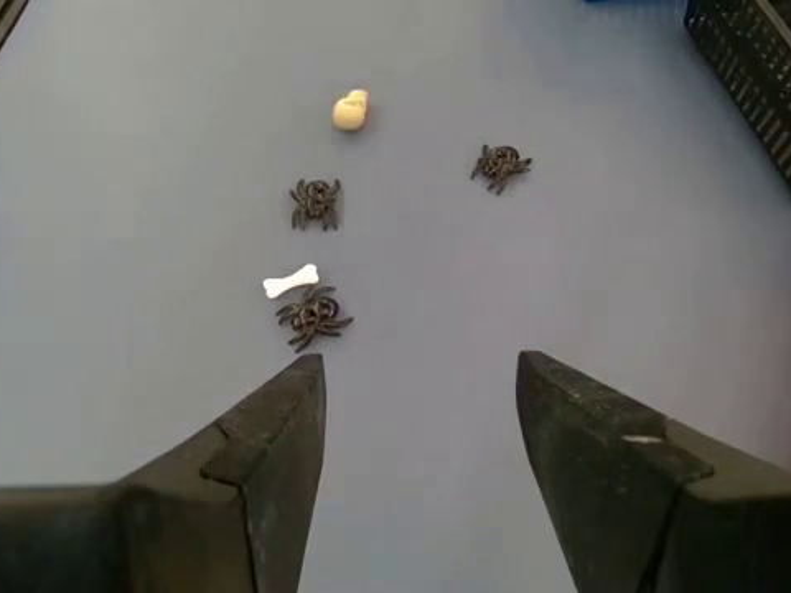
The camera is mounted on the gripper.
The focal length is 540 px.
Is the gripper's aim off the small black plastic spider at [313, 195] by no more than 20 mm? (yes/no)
no
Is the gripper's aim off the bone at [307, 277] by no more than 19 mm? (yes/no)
no
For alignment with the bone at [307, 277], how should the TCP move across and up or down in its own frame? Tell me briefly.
Shift 39 mm left and 24 mm down.
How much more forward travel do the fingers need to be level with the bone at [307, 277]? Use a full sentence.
The forward offset of the bone at [307, 277] from the gripper's fingertips along the gripper's axis is 138 mm.
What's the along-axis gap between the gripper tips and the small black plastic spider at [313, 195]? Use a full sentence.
The forward distance from the fingertips along the gripper's pointing direction to the small black plastic spider at [313, 195] is 170 mm.
